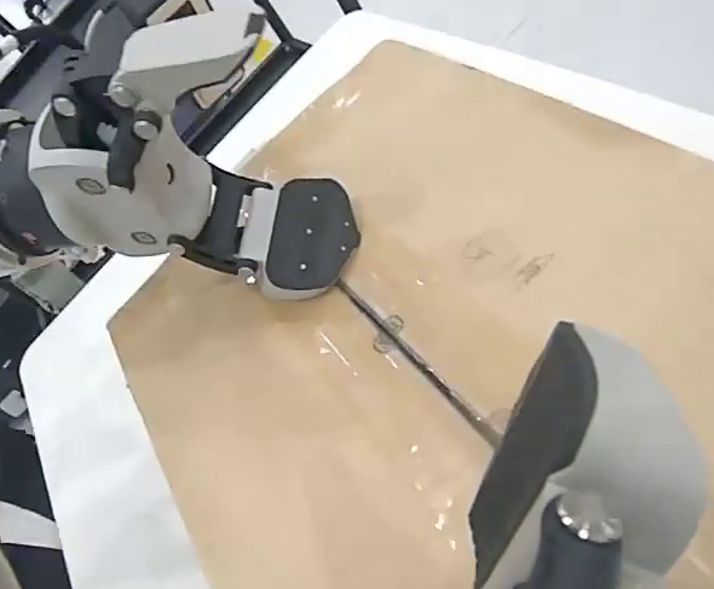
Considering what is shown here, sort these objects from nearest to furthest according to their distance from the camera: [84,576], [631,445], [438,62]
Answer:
[631,445]
[438,62]
[84,576]

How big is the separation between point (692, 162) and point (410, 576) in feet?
0.549

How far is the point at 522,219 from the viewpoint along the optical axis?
0.231 meters

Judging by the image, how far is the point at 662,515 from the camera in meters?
0.079

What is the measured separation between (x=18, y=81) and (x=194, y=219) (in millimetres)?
788

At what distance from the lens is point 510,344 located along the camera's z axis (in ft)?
0.680

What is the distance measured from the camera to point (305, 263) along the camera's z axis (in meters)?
0.258

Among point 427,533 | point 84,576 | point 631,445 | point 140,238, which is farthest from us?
point 84,576

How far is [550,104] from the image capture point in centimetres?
25.5

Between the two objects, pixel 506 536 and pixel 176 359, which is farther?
pixel 176 359

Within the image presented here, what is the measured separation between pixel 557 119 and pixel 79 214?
0.650 feet

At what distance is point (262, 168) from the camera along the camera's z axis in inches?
12.97

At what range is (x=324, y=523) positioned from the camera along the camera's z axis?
207mm

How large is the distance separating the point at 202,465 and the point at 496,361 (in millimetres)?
132

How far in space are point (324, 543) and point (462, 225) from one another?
13.2 cm

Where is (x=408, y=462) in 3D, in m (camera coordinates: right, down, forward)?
(0.017, 0.060, 0.203)

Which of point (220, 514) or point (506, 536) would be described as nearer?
point (506, 536)

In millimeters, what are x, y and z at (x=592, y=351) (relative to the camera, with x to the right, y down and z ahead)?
(36, 10, 95)

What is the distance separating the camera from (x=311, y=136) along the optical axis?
32.2cm

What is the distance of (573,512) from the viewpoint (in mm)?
74

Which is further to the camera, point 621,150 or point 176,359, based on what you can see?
point 176,359

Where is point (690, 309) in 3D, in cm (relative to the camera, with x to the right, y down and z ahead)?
(9.9, 0.6, 18.7)

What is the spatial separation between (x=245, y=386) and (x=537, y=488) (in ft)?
0.620
